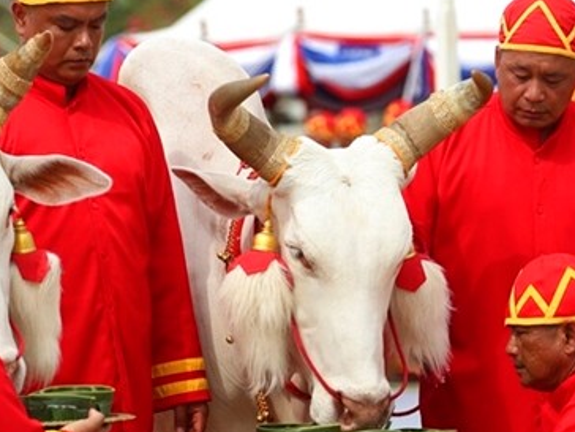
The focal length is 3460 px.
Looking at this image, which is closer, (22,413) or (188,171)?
(22,413)

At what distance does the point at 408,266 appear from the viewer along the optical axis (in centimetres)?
962

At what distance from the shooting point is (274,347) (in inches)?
385

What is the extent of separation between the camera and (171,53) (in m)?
11.4

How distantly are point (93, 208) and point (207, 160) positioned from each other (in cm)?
136

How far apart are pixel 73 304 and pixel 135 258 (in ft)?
0.91

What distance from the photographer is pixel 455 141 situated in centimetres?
1026

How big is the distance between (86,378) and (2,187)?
0.92m

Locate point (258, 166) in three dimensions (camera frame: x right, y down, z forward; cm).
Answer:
(-8, -14, 982)

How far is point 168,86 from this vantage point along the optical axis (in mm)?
11272

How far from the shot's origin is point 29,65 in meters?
9.33

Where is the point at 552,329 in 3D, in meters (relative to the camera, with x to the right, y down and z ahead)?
(0.68, 0.29, 8.94)

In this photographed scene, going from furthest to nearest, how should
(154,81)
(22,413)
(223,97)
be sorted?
1. (154,81)
2. (223,97)
3. (22,413)

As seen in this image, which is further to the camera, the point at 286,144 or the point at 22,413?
the point at 286,144

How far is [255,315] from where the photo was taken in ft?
32.0

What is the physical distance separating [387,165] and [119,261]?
0.81 m

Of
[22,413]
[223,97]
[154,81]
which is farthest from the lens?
[154,81]

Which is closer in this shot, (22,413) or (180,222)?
(22,413)

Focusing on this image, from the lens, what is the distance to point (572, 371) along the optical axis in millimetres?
8953

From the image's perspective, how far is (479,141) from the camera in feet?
33.6

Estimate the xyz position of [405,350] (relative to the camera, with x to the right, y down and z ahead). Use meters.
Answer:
(0.33, 0.38, 9.77)

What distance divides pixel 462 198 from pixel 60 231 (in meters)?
1.23

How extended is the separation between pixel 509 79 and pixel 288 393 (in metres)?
1.12
